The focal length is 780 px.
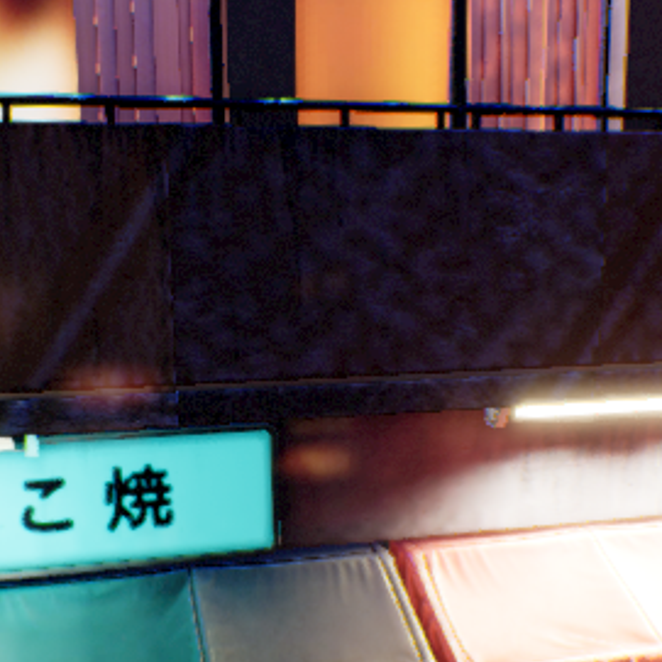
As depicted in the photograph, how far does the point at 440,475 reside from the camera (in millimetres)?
4850

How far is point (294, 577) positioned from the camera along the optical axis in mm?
4396

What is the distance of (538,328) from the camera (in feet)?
12.4

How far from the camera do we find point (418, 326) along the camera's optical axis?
11.8 feet

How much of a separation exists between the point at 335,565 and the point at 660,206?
2.49 meters

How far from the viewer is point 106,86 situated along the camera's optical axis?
472 cm

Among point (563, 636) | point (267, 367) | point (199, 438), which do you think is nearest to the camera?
point (267, 367)

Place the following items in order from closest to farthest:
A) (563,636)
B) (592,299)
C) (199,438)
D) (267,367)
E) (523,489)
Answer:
(267,367)
(592,299)
(199,438)
(563,636)
(523,489)

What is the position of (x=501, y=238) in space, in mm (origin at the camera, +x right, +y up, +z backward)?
(734, 385, -3710)

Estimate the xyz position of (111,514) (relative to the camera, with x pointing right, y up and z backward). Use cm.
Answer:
(-122, -102, -411)

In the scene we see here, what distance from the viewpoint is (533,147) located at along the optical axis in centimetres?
375

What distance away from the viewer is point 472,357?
3675mm

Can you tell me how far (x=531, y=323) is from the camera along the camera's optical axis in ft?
12.4

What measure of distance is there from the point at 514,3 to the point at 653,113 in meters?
1.99

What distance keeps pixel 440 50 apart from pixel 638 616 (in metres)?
3.76

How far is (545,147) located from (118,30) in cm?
260

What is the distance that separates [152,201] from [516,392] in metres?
1.87

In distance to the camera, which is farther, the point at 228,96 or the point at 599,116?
the point at 228,96

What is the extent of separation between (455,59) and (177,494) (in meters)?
3.18

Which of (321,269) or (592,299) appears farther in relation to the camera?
(592,299)

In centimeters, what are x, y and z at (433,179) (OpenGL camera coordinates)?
(42, 63, -360)

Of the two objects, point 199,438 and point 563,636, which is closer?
point 199,438

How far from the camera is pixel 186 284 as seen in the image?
10.6ft
